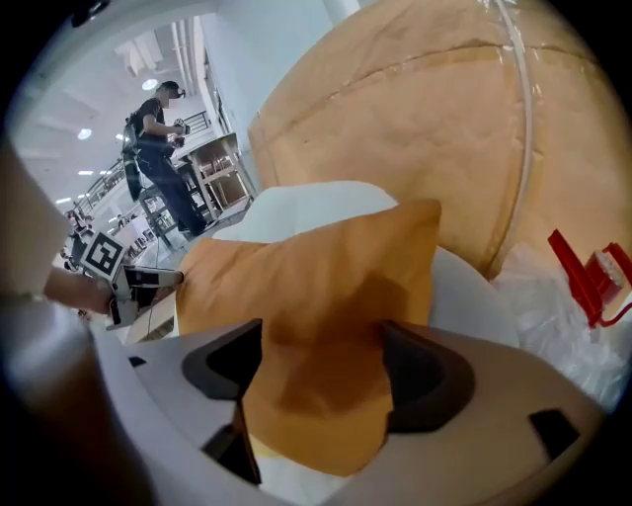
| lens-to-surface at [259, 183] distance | 1415 millimetres |
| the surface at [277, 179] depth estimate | 1054 millimetres |
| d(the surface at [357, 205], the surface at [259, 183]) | 1498 millimetres |
